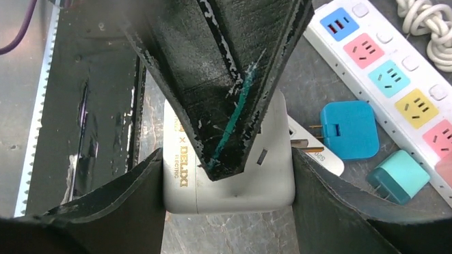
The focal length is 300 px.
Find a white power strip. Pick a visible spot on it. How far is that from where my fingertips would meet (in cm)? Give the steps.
Where the fingertips would meet: pixel (230, 153), depth ≈ 14.9 cm
White power strip: pixel (427, 117), depth ≈ 30.6 cm
Ahead = object depth - fingertip depth = 30.6 - 14.9 = 15.7 cm
Right of the fingertips ≈ 20.3 cm
Down from the fingertips ≈ -2.0 cm
Total distance = sqrt(ahead^2 + right^2 + down^2) = sqrt(15.7^2 + 20.3^2 + (-2.0)^2) = 25.7 cm
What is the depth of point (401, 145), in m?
0.32
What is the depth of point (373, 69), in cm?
32.4
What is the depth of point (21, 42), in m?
0.40
